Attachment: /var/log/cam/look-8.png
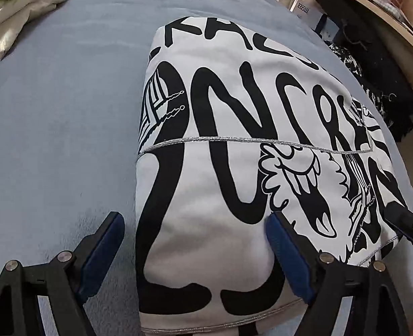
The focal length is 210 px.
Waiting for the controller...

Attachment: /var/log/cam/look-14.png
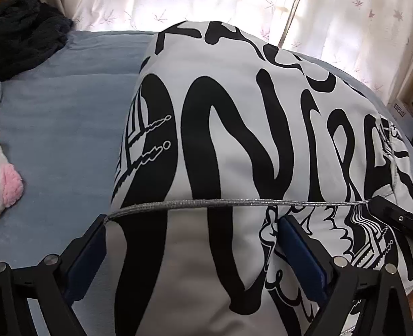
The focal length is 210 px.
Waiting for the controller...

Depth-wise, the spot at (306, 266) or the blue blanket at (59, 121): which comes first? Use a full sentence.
Of the spot at (306, 266) and the blue blanket at (59, 121), the lower depth value goes to the spot at (306, 266).

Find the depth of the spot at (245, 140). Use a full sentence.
From the viewpoint of this photo, the spot at (245, 140) is 10 cm away.

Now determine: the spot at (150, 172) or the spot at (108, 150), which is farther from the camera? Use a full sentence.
Of the pair the spot at (150, 172) and the spot at (108, 150), the one farther out is the spot at (108, 150).

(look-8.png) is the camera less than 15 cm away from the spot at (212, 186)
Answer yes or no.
yes

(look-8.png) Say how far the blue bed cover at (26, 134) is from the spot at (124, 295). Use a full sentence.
Measured in 3D, the distance from the blue bed cover at (26, 134) to the spot at (124, 295) is 18 cm.

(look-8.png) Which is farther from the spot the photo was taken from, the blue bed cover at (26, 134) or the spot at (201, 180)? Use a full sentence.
Of the blue bed cover at (26, 134) and the spot at (201, 180), the camera is farther from the blue bed cover at (26, 134).

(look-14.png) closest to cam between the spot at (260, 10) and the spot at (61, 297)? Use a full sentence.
Comparing the spot at (260, 10) with the spot at (61, 297), the nearer to the camera is the spot at (61, 297).

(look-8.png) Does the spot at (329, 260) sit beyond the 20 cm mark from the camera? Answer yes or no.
no

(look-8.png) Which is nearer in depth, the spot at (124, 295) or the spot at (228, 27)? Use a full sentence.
Comparing the spot at (124, 295) with the spot at (228, 27), the nearer to the camera is the spot at (124, 295).

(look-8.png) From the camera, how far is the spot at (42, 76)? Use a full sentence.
Looking through the camera, the spot at (42, 76) is about 18 cm away.

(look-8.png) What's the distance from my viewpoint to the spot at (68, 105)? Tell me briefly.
The spot at (68, 105) is at a depth of 17 cm.

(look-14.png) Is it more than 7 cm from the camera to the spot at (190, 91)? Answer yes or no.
yes

